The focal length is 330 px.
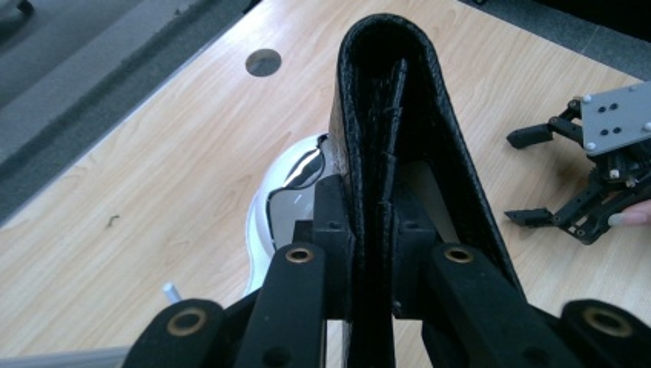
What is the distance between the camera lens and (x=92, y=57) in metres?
1.306

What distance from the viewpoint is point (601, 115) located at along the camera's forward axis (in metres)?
0.258

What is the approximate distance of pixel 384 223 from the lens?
3.32 inches

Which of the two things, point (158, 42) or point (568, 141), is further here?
point (158, 42)

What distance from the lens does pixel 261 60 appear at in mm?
453

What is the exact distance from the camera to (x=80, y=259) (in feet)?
1.179

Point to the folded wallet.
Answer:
[384,98]

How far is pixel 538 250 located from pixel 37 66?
1743 millimetres

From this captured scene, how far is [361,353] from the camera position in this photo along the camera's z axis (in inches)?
3.40

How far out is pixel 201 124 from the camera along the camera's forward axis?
16.41 inches

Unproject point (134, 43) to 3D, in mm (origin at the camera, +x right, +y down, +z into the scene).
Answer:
(-767, -563, 1323)

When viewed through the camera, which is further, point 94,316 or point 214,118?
point 214,118

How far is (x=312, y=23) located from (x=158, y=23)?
1188mm

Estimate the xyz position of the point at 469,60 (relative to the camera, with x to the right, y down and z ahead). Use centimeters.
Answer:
(18.6, -16.1, 43.1)

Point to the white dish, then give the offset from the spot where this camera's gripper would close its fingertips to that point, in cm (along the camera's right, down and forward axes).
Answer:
(297, 184), offset (-3.1, -0.7, 14.0)

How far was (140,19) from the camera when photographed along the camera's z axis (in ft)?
4.503

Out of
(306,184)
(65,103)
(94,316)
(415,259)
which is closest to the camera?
(415,259)

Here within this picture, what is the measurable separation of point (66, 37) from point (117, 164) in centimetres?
137.6

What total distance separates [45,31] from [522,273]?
1861 millimetres
